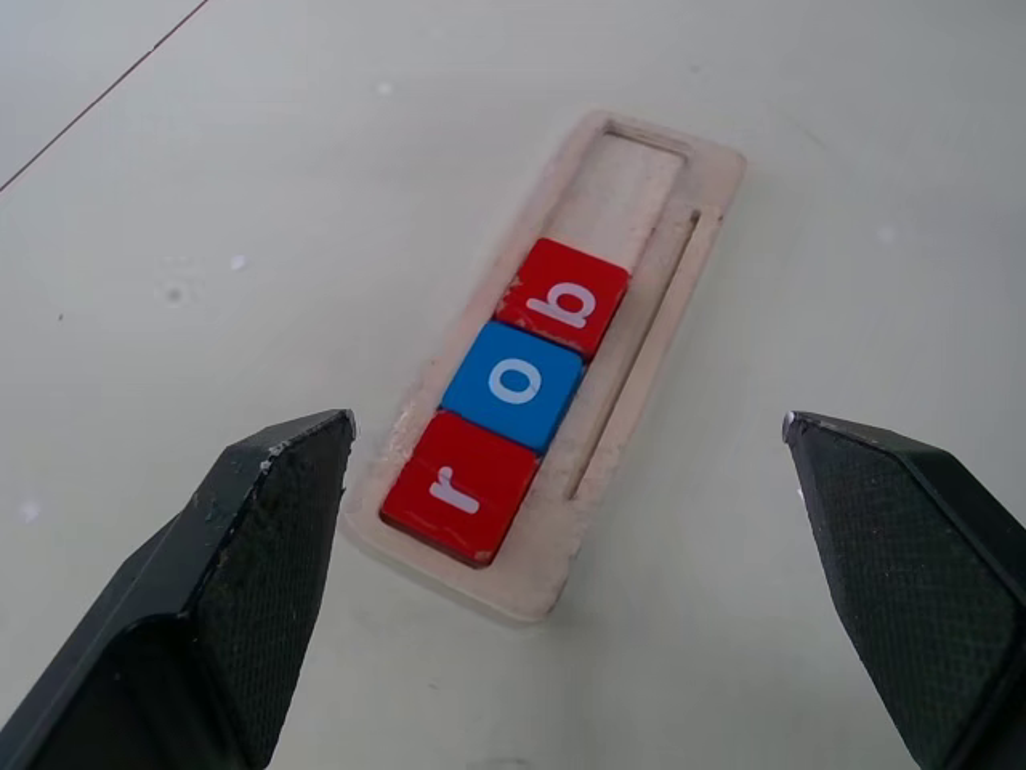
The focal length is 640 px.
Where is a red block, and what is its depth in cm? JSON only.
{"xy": [457, 493], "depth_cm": 16.3}
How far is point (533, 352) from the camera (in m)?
0.181
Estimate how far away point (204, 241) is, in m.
0.211
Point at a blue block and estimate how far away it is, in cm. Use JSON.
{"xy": [515, 384], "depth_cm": 17.6}
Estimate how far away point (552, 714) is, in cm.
14.7
